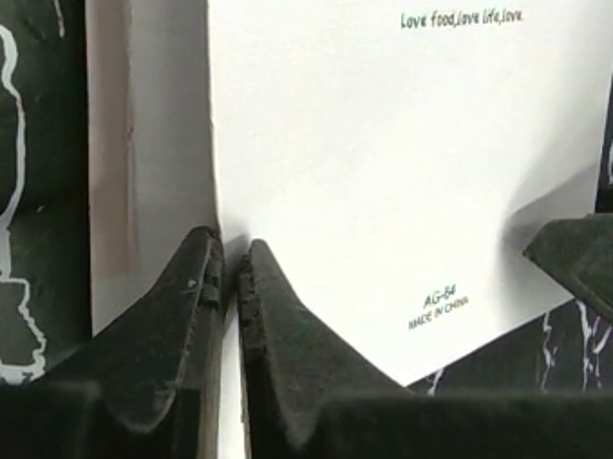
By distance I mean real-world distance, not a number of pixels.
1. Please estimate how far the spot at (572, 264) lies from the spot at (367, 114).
7.9 centimeters
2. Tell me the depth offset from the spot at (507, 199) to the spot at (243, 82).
-7.5 centimeters
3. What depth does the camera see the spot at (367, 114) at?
16.3 centimeters
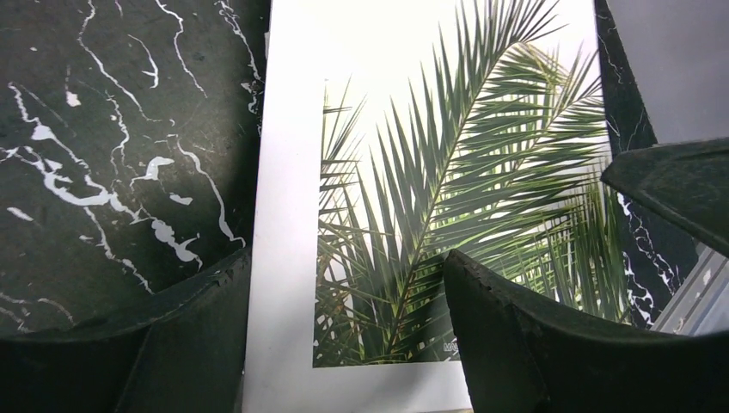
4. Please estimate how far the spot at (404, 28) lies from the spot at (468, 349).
13.1 centimeters
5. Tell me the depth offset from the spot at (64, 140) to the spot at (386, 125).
-2.6 centimeters
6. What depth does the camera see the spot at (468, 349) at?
11.6 centimeters
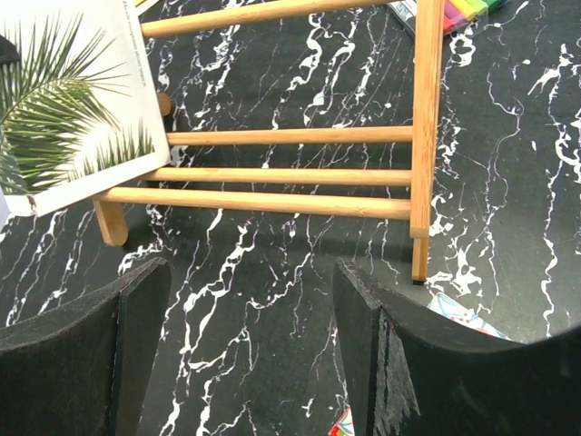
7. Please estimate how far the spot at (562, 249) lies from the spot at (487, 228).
5.7 centimeters
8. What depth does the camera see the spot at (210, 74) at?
53.4 centimeters
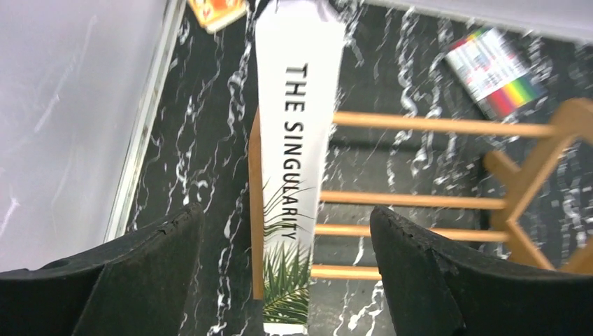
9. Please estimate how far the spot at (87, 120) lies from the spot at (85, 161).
5.6 centimeters
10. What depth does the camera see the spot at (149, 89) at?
48.2 centimeters
